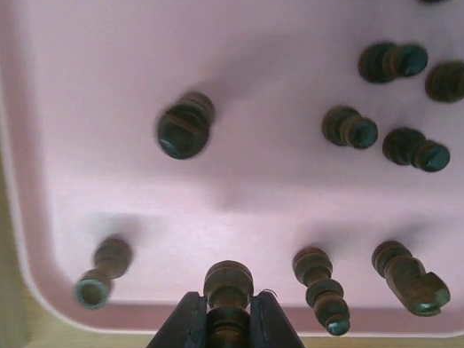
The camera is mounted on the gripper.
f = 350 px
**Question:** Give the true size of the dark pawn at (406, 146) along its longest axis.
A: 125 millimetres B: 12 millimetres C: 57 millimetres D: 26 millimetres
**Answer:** D

